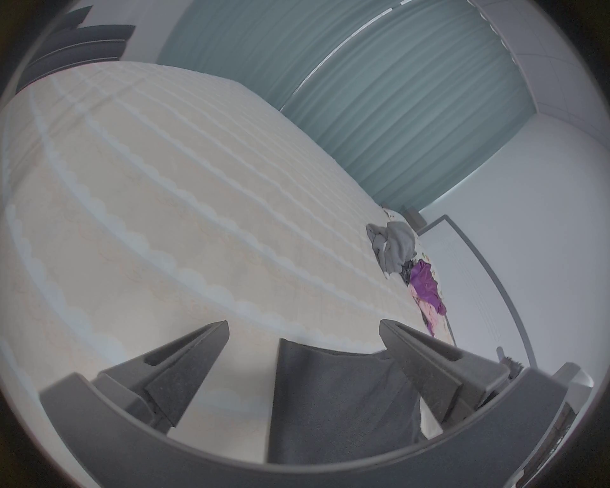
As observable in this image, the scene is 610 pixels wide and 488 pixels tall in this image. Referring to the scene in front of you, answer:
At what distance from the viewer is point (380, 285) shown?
0.371m

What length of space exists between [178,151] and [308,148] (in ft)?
2.150

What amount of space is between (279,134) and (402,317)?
2.324ft

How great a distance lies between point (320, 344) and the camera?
0.549 ft

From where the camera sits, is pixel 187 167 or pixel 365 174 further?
pixel 365 174

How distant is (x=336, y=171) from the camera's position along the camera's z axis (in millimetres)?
835

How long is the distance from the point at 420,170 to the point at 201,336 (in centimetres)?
183.5

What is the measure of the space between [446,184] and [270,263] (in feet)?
6.464

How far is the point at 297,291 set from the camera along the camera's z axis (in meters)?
0.192

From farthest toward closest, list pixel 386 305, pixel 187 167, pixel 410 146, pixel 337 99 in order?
pixel 410 146 > pixel 337 99 > pixel 386 305 > pixel 187 167

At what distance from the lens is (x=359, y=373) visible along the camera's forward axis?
0.156 m

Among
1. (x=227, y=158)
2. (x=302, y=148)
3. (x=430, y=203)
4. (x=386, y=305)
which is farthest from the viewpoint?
(x=430, y=203)

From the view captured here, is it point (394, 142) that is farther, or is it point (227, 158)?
point (394, 142)

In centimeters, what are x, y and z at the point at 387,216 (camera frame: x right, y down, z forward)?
(67.7, -22.9, 125.0)

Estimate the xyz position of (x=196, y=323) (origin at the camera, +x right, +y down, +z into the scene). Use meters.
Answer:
(-0.082, 0.060, 0.104)

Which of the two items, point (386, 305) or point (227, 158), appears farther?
point (386, 305)

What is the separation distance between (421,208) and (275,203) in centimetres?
186.1

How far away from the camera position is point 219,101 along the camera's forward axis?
36.3 cm

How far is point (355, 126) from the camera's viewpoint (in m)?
1.156

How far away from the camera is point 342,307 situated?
0.752 feet

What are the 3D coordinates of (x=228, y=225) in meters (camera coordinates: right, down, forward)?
(-0.085, -0.021, 0.174)

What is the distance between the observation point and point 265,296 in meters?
0.159

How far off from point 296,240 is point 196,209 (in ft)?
0.463
